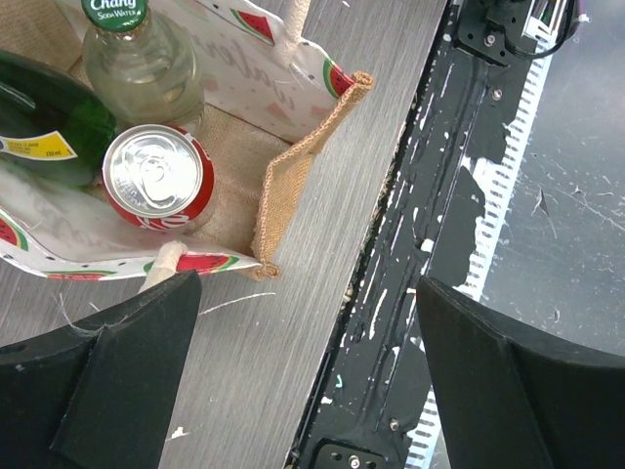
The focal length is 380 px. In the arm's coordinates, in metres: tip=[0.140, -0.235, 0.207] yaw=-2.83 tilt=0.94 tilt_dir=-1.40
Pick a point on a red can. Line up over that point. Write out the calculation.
Red can: pixel (158, 176)
Spot straight below the gripper: (265, 264)
Gap right in the picture: about -0.071 m
Gap up in the picture: about 0.052 m
Picture right, in the arm's axes = (cos(yaw), sin(yaw)) = (cos(-2.83), sin(-2.83)) = (-0.952, -0.307)
Picture up, in the arm's axes = (-sin(yaw), cos(yaw)) = (0.307, -0.952)
Move = gap right * picture right + gap up * picture up = -0.071 * (-0.952, -0.307) + 0.052 * (0.307, -0.952) = (0.084, -0.028) m
New position = tip + move = (0.140, -0.235) + (0.084, -0.028) = (0.224, -0.263) m
Distance to move = sqrt(0.084^2 + (-0.028)^2) = 0.089 m
Lined up already (within 0.02 m)? 0.089 >= 0.02, so no
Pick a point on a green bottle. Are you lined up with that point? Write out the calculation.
Green bottle: pixel (39, 121)
Spot straight below the gripper: (265, 264)
Gap right in the picture: about -0.129 m
Gap up in the picture: about 0.076 m
Picture right, in the arm's axes = (cos(yaw), sin(yaw)) = (cos(-2.83), sin(-2.83)) = (-0.952, -0.307)
Picture up, in the arm's axes = (-sin(yaw), cos(yaw)) = (0.307, -0.952)
Move = gap right * picture right + gap up * picture up = -0.129 * (-0.952, -0.307) + 0.076 * (0.307, -0.952) = (0.146, -0.033) m
New position = tip + move = (0.140, -0.235) + (0.146, -0.033) = (0.286, -0.268) m
Distance to move = sqrt(0.146^2 + (-0.033)^2) = 0.150 m
Lined up (within 0.02 m)? 0.150 >= 0.02, so no
